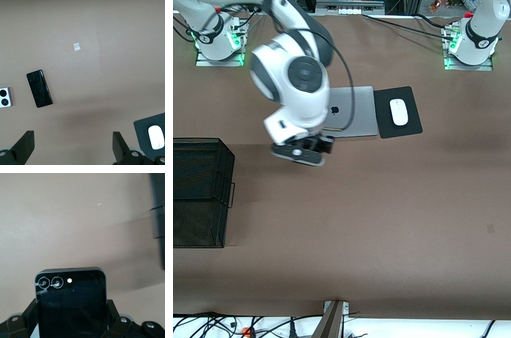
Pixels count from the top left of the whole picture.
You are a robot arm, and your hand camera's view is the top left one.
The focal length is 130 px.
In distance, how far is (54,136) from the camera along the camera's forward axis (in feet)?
1.979

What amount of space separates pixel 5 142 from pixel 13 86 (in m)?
0.267

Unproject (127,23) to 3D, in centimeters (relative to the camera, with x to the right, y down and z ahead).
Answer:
(18.4, -24.3, 54.6)

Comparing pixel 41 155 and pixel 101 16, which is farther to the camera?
pixel 41 155

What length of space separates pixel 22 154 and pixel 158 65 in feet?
1.960

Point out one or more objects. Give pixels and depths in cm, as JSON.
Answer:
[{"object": "long slim black phone", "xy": [39, 88], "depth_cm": 57.5}, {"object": "white-lavender phone", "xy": [2, 98], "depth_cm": 57.4}]

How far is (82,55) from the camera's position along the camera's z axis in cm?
56.4

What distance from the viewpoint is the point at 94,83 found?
0.575 meters

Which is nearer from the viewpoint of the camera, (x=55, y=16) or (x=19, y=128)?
(x=55, y=16)

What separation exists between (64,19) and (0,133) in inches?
22.96

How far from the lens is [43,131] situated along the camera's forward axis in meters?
0.602

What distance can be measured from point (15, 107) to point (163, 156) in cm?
61.5

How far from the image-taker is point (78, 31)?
55.4 centimetres

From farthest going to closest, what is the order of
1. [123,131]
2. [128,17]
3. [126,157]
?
[123,131] > [128,17] > [126,157]

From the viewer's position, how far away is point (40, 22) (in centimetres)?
55.3

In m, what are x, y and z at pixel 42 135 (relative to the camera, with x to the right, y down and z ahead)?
(-0.183, 0.241, 0.604)

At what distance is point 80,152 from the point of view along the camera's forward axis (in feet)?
1.996

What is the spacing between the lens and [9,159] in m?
0.097
